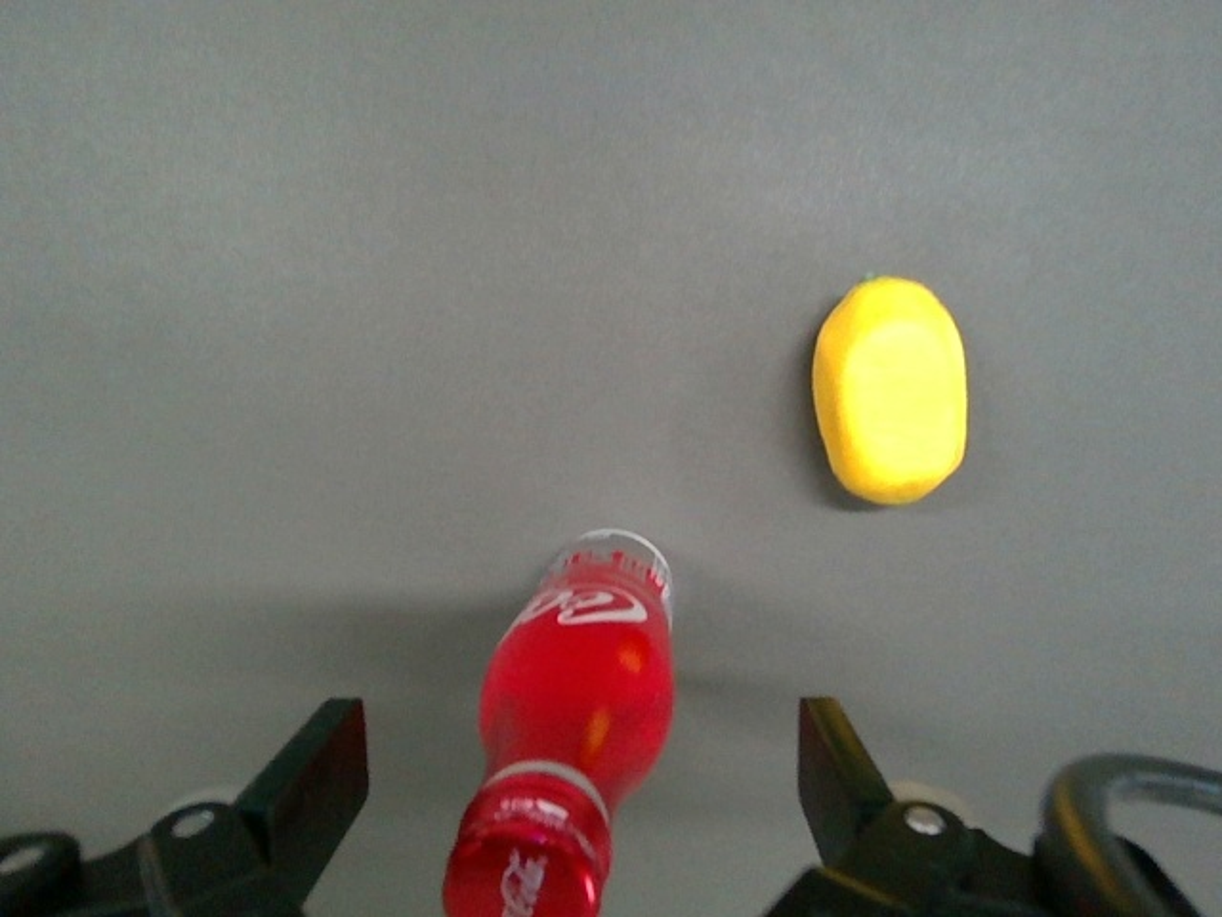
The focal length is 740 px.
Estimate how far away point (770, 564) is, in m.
0.30
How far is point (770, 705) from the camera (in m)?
0.31
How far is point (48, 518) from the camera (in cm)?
31.4
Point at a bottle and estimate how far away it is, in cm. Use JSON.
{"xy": [579, 686], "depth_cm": 17.0}
